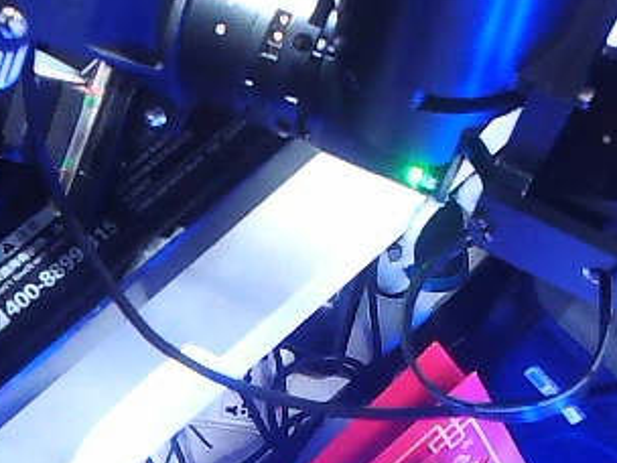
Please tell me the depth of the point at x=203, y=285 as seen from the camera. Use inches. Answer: 14.2 in or so.
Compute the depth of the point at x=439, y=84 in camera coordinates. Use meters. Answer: Maybe 0.230 m.
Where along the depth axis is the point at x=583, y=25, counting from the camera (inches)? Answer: That's 9.0 in.
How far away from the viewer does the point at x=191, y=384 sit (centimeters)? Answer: Its depth is about 36.8 cm.
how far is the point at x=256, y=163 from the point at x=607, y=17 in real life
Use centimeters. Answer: Straight line: 16.1 cm.
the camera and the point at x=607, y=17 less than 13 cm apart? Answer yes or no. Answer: no
